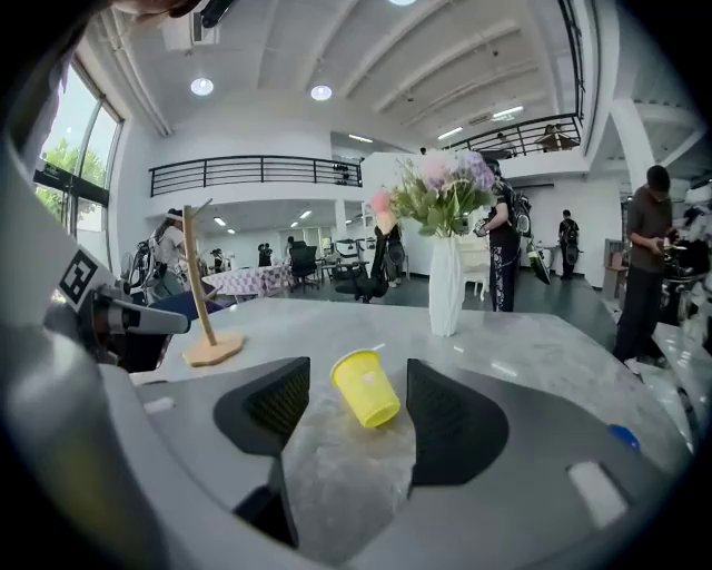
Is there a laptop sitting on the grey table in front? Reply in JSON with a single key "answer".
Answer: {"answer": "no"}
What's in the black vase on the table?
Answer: The vase is actually white, and it holds pink and purple flowers with green leaves.
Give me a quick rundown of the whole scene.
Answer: A gripper's two dark-padded jaws are open over a glossy grey tabletop, with a yellow cup tipped over between them. A white vase of flowers and a wooden stand are also on the table. Behind it is a big white room with a railed upper level, office chairs and several people standing around.
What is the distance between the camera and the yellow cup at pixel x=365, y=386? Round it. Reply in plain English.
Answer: In this image, the depth of the yellow cup at pixel x=365, y=386 is roughly 0.2m.
